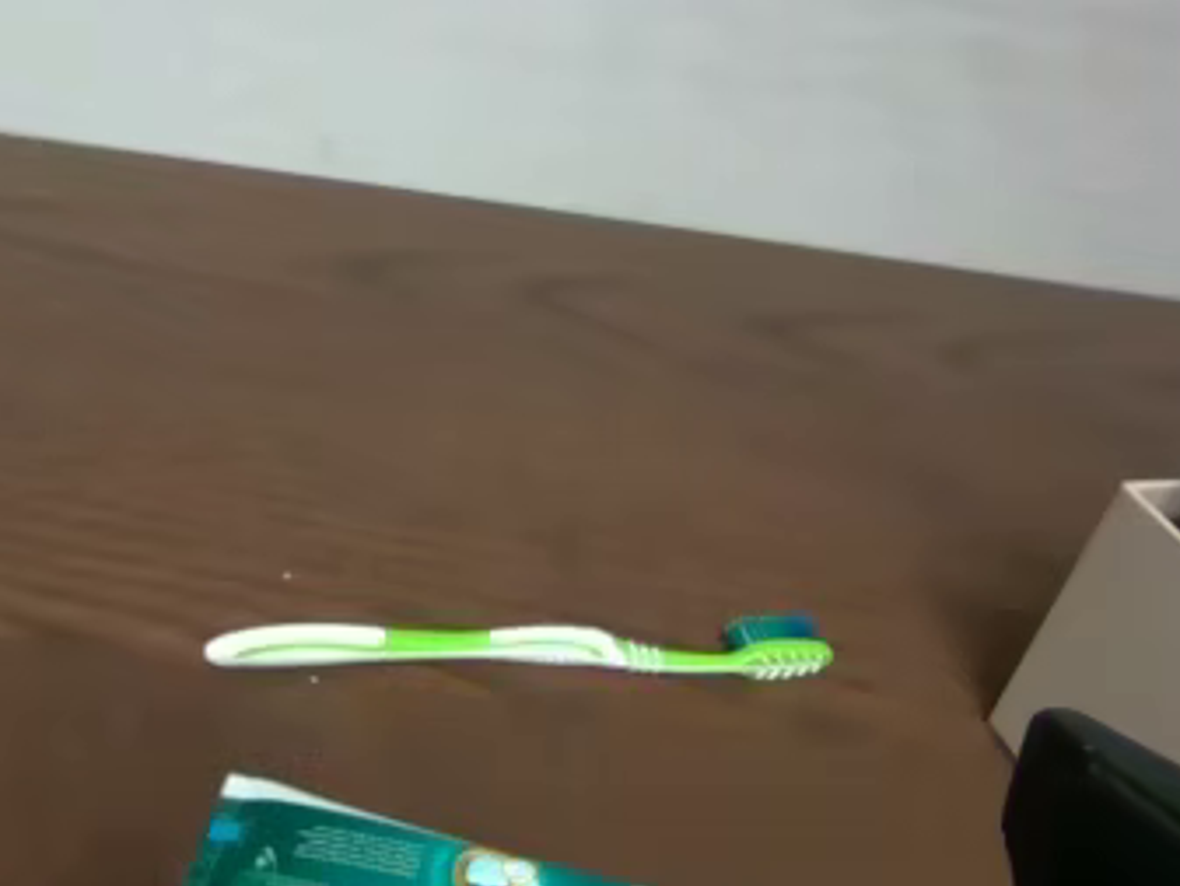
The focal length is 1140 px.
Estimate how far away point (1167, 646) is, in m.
0.277
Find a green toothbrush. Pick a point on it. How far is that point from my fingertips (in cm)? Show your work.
Where the fingertips would meet: pixel (432, 777), depth ≈ 9.5 cm
Green toothbrush: pixel (772, 646), depth ≈ 35.0 cm
Ahead = object depth - fingertip depth = 35.0 - 9.5 = 25.5 cm
Right of the fingertips ≈ 10.2 cm
Down from the fingertips ≈ 5.0 cm
Straight-line distance = sqrt(ahead^2 + right^2 + down^2) = sqrt(25.5^2 + 10.2^2 + 5.0^2) = 27.9 cm
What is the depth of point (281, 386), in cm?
44.2
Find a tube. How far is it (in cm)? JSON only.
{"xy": [313, 859], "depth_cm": 26.0}
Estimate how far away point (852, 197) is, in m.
0.605
